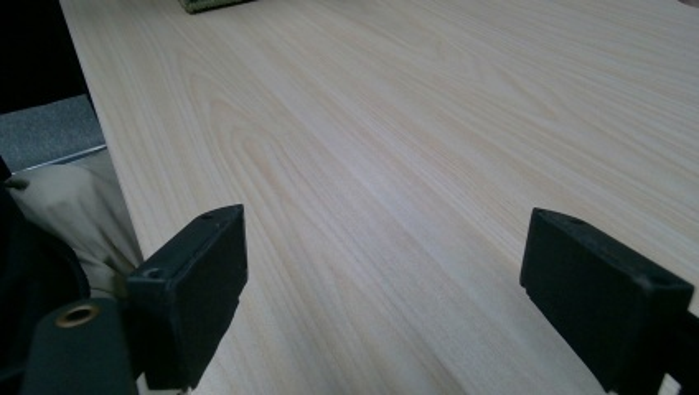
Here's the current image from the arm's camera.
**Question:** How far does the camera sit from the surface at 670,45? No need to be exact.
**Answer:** 28 cm.

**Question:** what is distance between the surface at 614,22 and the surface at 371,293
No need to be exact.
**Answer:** 33 cm.

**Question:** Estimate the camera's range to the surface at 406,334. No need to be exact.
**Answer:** 14 cm.

